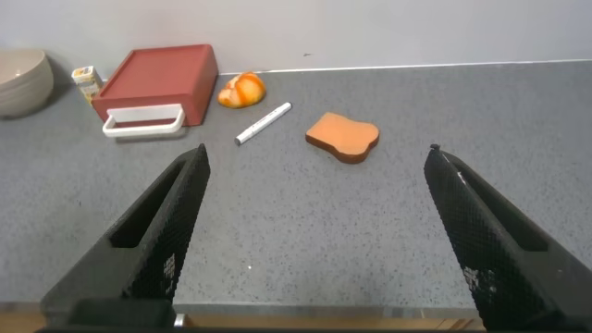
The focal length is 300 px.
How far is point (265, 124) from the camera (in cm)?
59.3
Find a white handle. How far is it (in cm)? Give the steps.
Location: (154, 112)
Edges: (105, 123), (184, 117)
Apparent span = sqrt((184 - 105)^2 + (123 - 117)^2) = 79 px
Physical span ≈ 15.7 cm
Depth = focal length * physical span / apparent span = 300 * 15.7 / 79 = 59.6 cm
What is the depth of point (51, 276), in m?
0.41
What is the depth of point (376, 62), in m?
0.72
